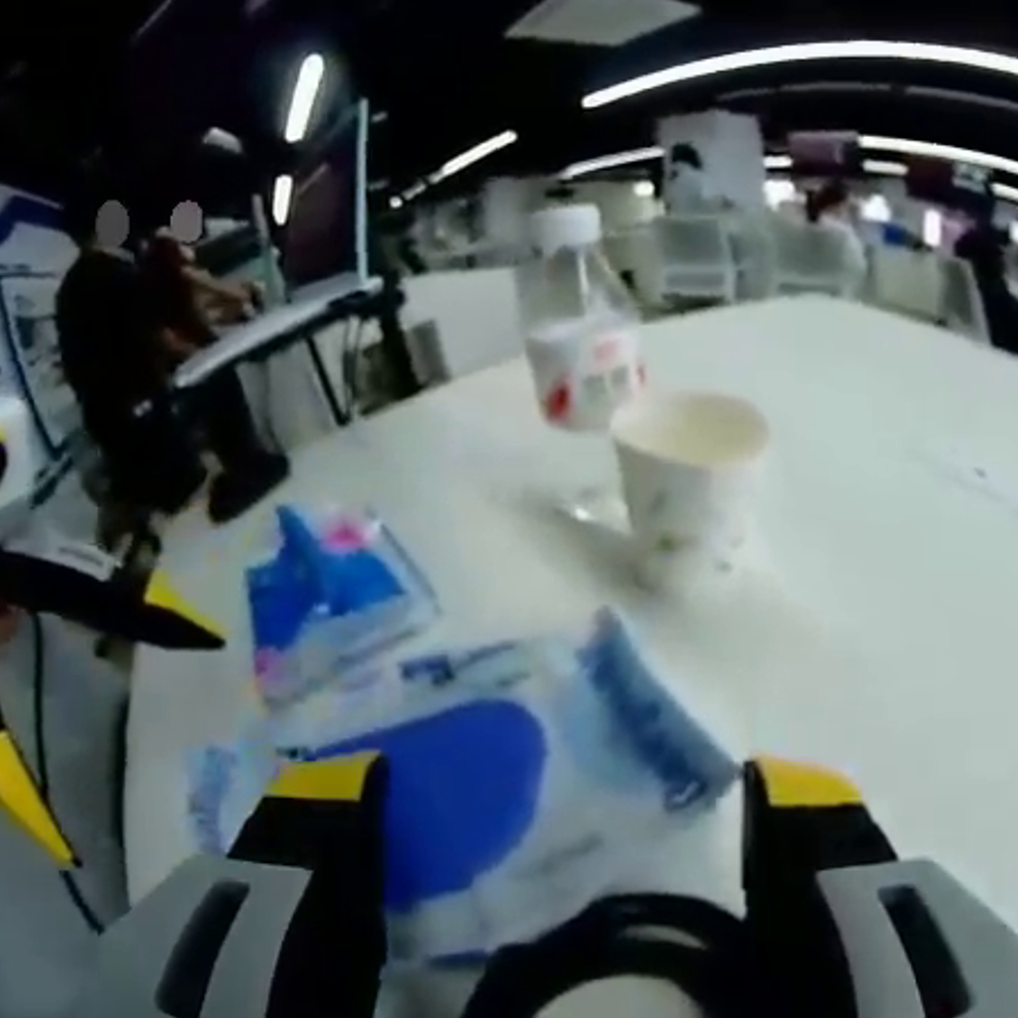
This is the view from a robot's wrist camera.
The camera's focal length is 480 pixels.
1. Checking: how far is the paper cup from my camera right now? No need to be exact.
19 centimeters
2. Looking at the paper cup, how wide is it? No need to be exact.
5 centimeters
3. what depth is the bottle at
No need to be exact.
21 centimeters
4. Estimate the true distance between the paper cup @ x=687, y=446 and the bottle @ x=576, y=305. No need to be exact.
9 centimeters
